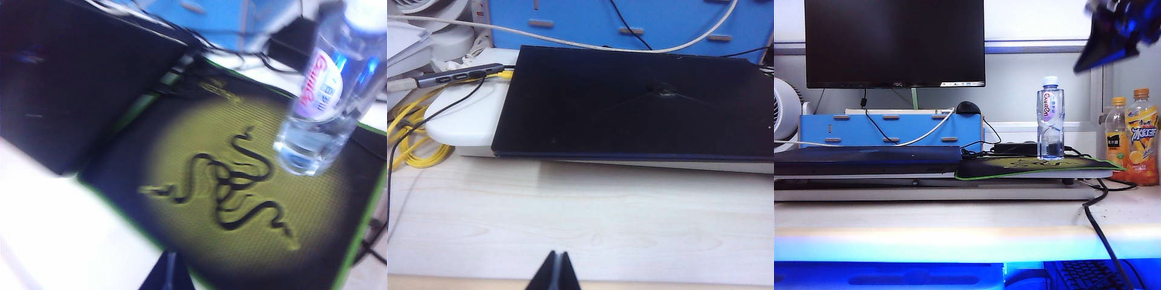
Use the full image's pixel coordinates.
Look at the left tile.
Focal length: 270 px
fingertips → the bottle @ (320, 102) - 6.5 inches
